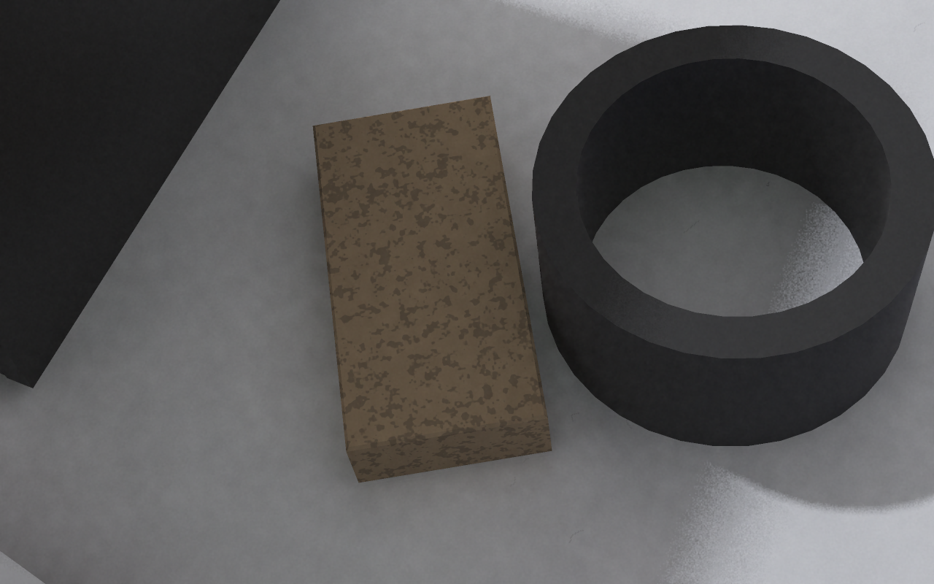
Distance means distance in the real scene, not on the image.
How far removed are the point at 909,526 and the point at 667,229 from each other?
0.342 feet

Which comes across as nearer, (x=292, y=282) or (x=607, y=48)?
(x=292, y=282)

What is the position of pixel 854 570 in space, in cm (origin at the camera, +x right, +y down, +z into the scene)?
(9.4, 6.7, 37.6)

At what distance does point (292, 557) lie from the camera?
392mm

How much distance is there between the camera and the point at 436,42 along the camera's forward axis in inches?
18.57

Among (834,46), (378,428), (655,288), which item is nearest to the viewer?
(378,428)

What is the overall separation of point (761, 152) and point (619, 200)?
41 mm

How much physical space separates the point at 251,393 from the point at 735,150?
149mm

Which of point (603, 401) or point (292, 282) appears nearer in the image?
point (603, 401)

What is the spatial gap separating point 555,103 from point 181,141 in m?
0.111

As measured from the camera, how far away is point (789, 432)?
1.286ft

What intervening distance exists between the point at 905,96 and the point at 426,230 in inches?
5.74

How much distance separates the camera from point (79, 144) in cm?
40.7

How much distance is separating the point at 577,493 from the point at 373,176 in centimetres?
10.3

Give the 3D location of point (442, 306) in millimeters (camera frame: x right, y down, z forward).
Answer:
(-6, 4, 400)

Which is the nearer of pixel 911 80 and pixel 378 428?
pixel 378 428

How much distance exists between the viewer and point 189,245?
443 mm

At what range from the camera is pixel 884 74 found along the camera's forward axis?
0.449m

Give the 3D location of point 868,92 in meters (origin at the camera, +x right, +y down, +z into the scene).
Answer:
(0.100, -0.050, 0.388)

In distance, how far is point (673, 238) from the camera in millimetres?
428

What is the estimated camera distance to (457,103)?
1.421 feet

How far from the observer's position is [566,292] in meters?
0.373

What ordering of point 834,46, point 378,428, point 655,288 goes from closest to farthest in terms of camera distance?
point 378,428, point 655,288, point 834,46
